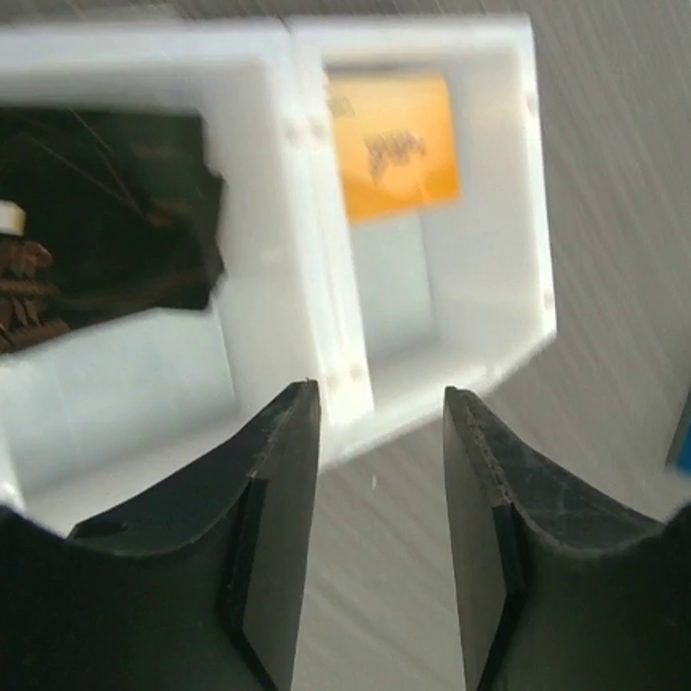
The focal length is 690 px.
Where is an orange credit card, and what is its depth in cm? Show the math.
Location: (392, 107)
Endpoints: (386, 76), (405, 212)
Size in pixels = √((405 - 386)² + (212 - 76)²) = 137 px
True size ≈ 5.9 cm
Distance = focal length × true size / size in pixels = 690 × 5.9 / 137 = 29.7 cm
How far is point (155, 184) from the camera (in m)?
0.248
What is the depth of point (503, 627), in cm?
7.1
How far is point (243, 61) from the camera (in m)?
0.221
